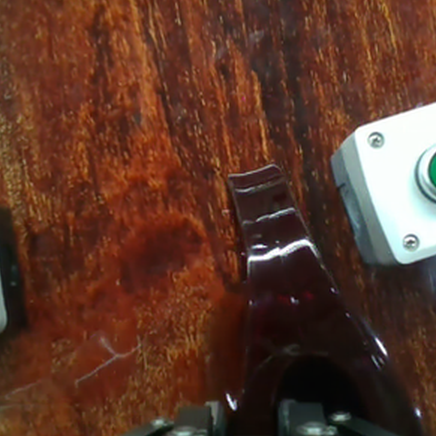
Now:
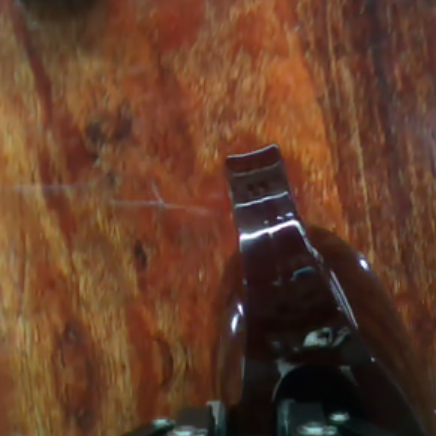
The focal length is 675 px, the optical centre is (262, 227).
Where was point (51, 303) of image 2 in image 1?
out of view
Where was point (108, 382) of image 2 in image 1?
out of view
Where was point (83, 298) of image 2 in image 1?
out of view
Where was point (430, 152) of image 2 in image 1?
out of view
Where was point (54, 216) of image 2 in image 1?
out of view
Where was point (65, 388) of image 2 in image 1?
out of view
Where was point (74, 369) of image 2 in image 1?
out of view
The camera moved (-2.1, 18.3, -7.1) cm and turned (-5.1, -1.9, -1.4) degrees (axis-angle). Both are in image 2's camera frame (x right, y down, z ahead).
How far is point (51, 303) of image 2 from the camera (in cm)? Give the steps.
In image 1: out of view, so can't triangulate
Estimated depth ≈ 46.2 cm
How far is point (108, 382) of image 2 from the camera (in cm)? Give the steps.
In image 1: out of view, so can't triangulate
Estimated depth ≈ 46.4 cm
